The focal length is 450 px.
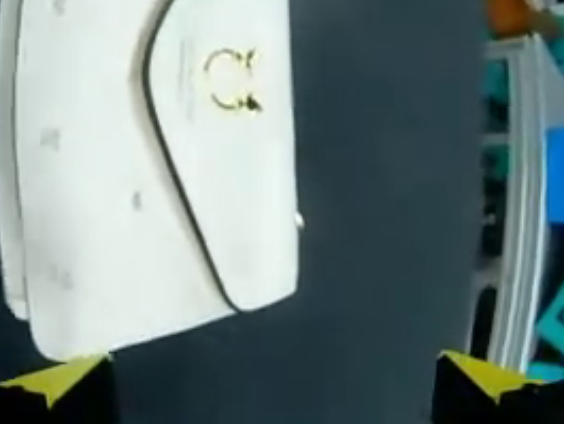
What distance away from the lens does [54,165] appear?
13.6 centimetres

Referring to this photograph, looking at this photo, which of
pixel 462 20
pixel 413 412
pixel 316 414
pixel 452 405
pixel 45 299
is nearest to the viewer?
pixel 452 405

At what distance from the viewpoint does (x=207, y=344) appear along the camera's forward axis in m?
0.241

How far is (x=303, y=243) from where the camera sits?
0.288m

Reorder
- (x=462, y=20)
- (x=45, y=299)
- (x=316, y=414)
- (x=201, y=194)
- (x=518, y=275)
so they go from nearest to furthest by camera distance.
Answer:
(x=45, y=299) → (x=201, y=194) → (x=316, y=414) → (x=462, y=20) → (x=518, y=275)

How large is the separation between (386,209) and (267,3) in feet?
0.684

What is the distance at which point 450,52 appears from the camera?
0.435 meters

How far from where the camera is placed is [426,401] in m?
0.430

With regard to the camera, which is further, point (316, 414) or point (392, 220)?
point (392, 220)

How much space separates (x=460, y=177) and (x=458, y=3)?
208mm

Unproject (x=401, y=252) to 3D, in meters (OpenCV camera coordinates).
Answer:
(0.101, 0.035, 0.373)

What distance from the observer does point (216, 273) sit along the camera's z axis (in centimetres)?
18.2

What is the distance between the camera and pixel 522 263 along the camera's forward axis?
0.773m

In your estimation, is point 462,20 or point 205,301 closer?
point 205,301

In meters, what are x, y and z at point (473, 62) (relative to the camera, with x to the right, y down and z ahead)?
(0.229, -0.176, 0.483)

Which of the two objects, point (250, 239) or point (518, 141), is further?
point (518, 141)

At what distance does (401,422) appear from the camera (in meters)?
0.395

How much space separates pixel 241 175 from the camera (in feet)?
0.608

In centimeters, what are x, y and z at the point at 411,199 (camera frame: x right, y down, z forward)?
(11.3, -1.1, 38.0)

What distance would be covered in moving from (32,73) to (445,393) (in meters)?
0.156

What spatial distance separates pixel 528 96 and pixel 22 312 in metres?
0.916

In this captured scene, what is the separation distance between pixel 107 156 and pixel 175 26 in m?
0.056

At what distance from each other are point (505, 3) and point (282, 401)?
225.8cm
